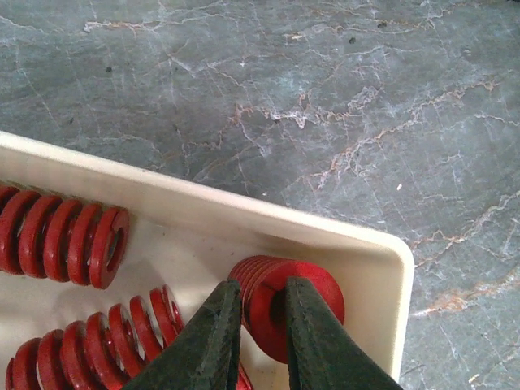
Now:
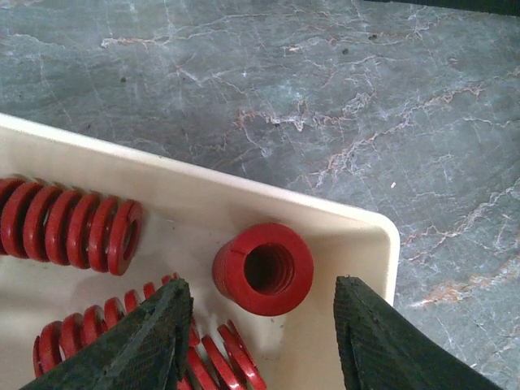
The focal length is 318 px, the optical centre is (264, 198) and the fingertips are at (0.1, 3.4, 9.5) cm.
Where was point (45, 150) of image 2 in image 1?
[16, 159]
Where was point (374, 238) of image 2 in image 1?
[388, 259]
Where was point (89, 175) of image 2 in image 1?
[68, 182]
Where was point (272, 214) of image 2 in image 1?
[274, 230]
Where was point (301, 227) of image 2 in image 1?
[305, 242]
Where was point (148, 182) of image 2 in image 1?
[134, 193]
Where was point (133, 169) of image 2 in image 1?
[116, 182]
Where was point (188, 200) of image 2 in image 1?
[180, 210]
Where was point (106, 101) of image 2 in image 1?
[89, 93]
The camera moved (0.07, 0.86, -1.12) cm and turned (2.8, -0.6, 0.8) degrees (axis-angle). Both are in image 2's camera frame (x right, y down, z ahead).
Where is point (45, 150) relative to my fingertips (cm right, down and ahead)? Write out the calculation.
Match in image 1: (16, 159)
Lens distortion: small
With the camera's turn undone = (16, 159) rotated by (-2.8, 0.6, -0.8) degrees = (22, 178)
Disparity in y = 178 - 150 = 28 px
Pixels from centre = 178 - 198 = -20 px
Depth = (focal length · move down - pixels from centre · move ahead) / disparity = (318 · 0.86 - (-20) · (-1.12)) / 28 = (273.48 - 22.4) / 28 = 251.08 / 28 = 9.0 cm
Right of the camera = (x - centre x) · depth / focal length = (45 - 264) · 9.0 / 318 = -6.2 cm
Down from the camera = (y - centre y) · depth / focal length = (150 - 198) · 9.0 / 318 = -1.4 cm
From the fingertips = (right, down, depth) - fingertips = (-6.2, -1.4, 9.0) - (0.1, 3.4, 9.5) = (-6.3, -4.8, -0.5) cm
Would closing now pinch that exact spot? no
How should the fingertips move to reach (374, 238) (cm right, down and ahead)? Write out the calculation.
Match in image 1: (388, 259)
Lens distortion: small
With the camera's turn undone = (388, 259) rotated by (-2.8, 0.6, -0.8) degrees = (394, 274)
Disparity in y = 274 - 238 = 36 px
Pixels from centre = 274 - 198 = 76 px
Depth = (focal length · move down - pixels from centre · move ahead) / disparity = (318 · 0.86 - 76 · (-1.12)) / 36 = (273.48 - (-85.12)) / 36 = 358.6 / 36 = 10.0 cm
Right of the camera = (x - centre x) · depth / focal length = (374 - 264) · 10.0 / 318 = 3.5 cm
Down from the camera = (y - centre y) · depth / focal length = (238 - 198) · 10.0 / 318 = 1.3 cm
From the fingertips = (right, down, depth) - fingertips = (3.5, 1.3, 10.0) - (0.1, 3.4, 9.5) = (3.4, -2.1, 0.5) cm
Would closing now pinch that exact spot? maybe
